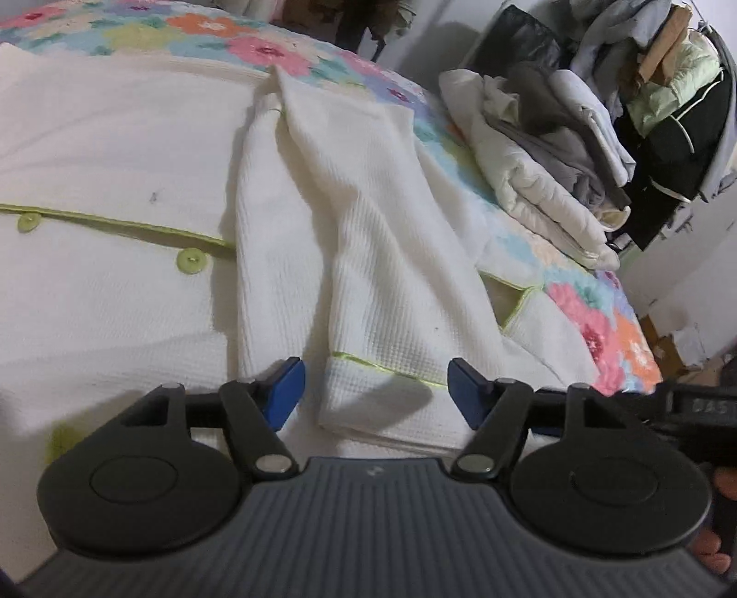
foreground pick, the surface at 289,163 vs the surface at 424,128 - The surface at 289,163
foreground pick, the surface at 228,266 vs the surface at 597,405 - The surface at 597,405
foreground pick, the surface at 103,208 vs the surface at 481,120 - The surface at 103,208
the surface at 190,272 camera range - 16.0 cm
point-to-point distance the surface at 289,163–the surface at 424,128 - 34.5 cm
